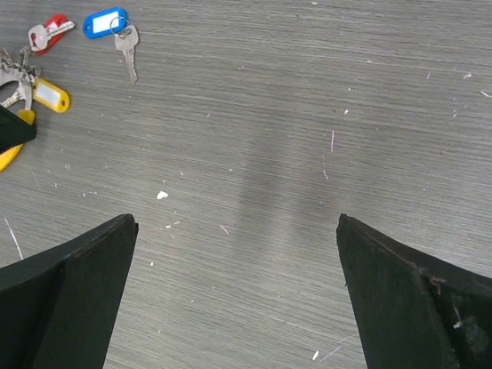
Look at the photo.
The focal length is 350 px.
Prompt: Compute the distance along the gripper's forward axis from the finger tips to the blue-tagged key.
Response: roughly 0.237 m

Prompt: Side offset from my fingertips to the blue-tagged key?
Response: left: 0.122 m

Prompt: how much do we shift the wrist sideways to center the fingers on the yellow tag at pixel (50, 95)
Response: left: 0.182 m

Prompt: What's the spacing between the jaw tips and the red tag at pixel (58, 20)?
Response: roughly 0.311 m

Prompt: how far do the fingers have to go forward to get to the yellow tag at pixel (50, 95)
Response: roughly 0.197 m

